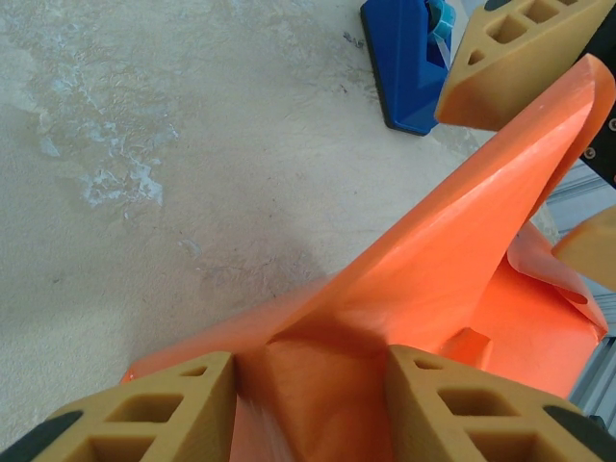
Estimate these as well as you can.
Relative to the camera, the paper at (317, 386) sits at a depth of 7.9 cm.
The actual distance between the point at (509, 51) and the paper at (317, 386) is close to 11.4 cm.
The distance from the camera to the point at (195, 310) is 21.8 cm.
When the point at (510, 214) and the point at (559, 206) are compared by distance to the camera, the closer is the point at (510, 214).
